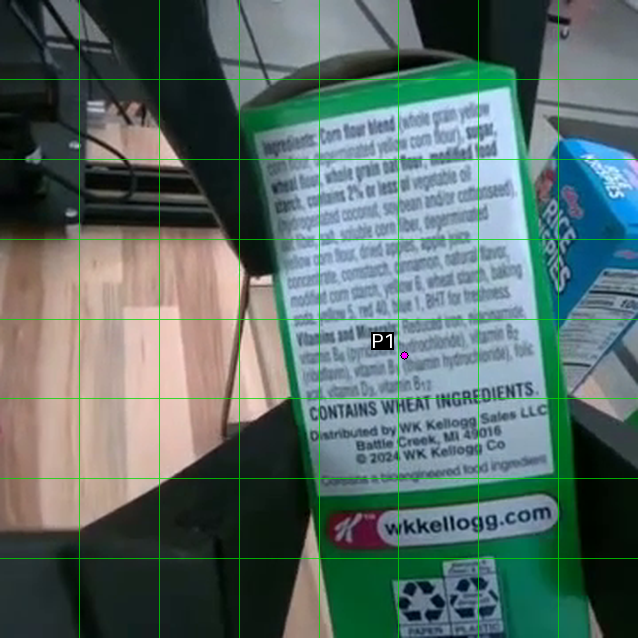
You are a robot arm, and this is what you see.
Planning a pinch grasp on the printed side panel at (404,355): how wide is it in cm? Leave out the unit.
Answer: 3.6
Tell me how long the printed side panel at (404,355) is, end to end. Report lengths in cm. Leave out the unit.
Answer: 5.6
